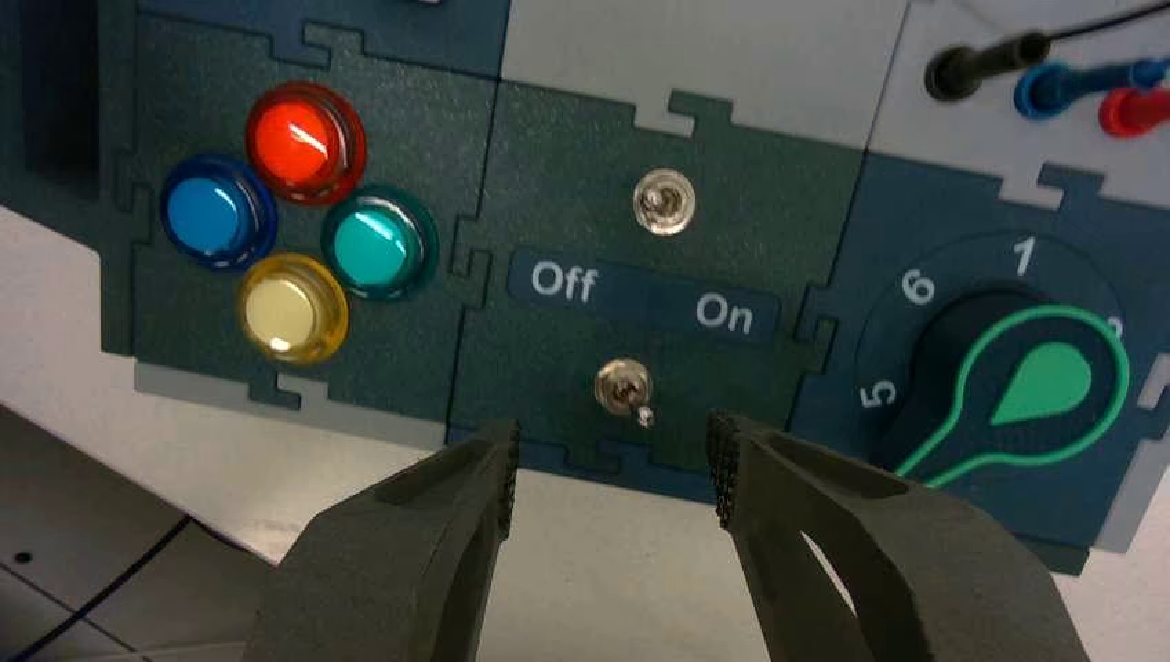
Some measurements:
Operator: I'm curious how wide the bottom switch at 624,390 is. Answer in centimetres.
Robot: 1.7 cm, roughly.
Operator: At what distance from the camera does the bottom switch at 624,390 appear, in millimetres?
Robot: Estimated at 168 mm.
